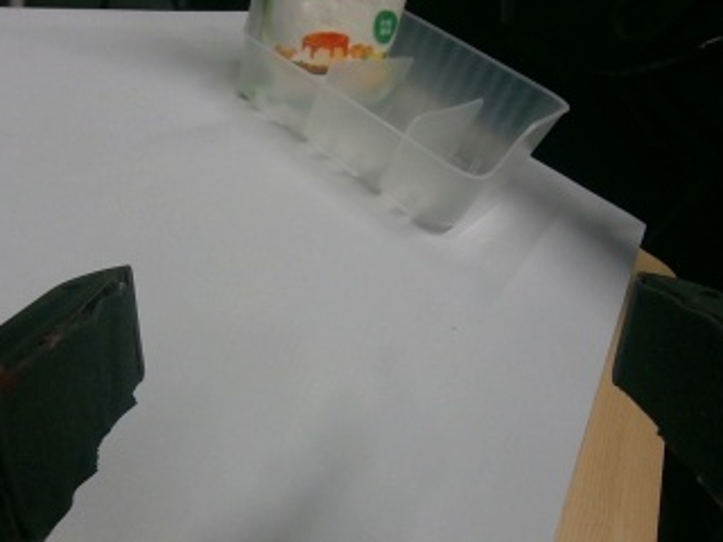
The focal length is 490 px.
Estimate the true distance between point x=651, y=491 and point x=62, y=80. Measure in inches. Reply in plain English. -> The straight-line distance between point x=651, y=491 and point x=62, y=80 is 16.8 inches.
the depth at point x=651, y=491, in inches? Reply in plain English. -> From the viewpoint of this photo, point x=651, y=491 is 9.8 inches away.
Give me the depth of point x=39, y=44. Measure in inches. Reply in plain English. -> Point x=39, y=44 sits 13.5 inches from the camera.
